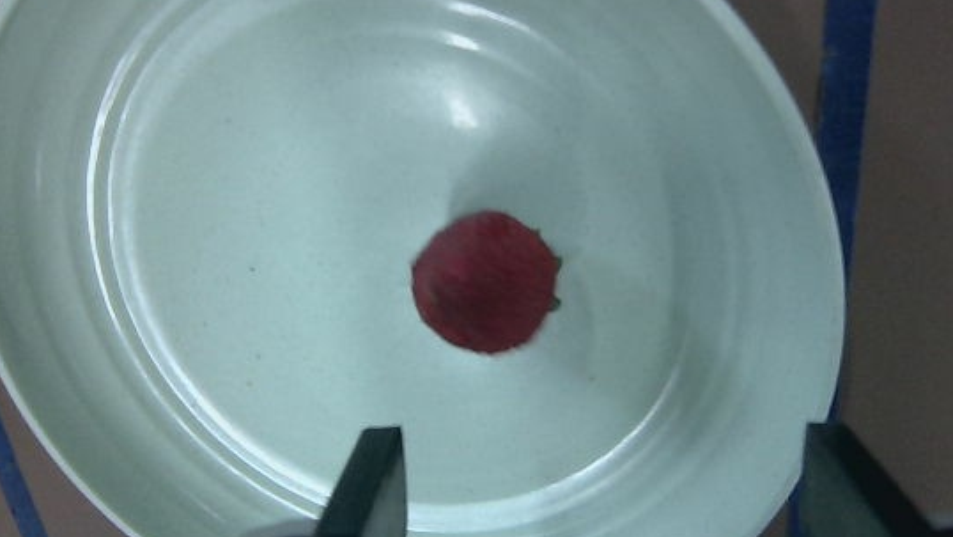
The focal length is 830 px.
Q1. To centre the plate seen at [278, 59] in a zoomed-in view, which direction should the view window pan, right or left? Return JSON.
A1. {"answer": "left"}

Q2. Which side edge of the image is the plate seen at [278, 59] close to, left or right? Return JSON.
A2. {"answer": "left"}

